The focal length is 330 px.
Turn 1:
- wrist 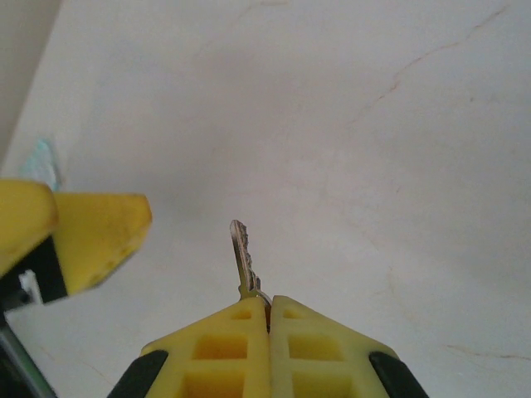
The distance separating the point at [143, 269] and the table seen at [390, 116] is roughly 23.6 centimetres.
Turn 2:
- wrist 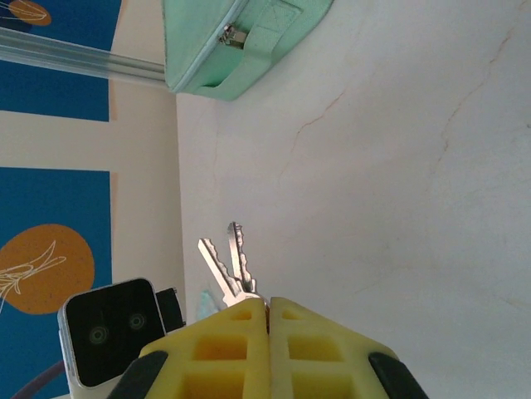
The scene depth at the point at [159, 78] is 75.7 centimetres.
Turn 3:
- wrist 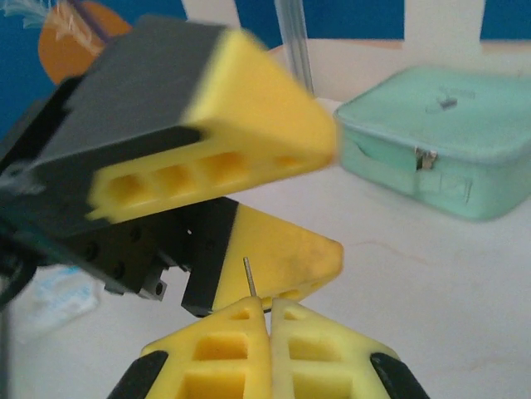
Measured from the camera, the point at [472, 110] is 40.5 centimetres away.
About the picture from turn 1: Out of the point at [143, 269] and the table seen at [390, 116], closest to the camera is the table seen at [390, 116].
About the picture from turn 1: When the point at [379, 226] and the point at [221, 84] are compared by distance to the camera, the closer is the point at [379, 226].
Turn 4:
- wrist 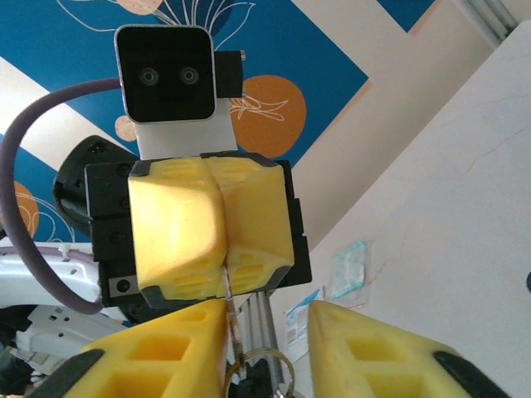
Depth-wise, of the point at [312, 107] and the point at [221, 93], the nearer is the point at [221, 93].
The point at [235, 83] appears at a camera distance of 16.5 centimetres.
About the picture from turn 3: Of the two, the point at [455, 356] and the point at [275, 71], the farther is the point at [455, 356].
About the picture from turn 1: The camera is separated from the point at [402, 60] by 20.3 centimetres.
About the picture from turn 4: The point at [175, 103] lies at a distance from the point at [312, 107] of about 53.8 centimetres.
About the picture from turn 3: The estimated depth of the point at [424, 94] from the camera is 47.1 centimetres.
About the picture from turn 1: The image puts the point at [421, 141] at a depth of 18.8 centimetres.
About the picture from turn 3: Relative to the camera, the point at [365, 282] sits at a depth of 34.9 centimetres.
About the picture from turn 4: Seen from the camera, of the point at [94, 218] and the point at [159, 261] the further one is the point at [94, 218].
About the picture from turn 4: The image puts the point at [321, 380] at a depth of 7.3 centimetres.
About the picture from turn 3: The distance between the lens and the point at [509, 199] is 36.3 centimetres.
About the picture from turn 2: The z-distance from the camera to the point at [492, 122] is 18.5 centimetres.
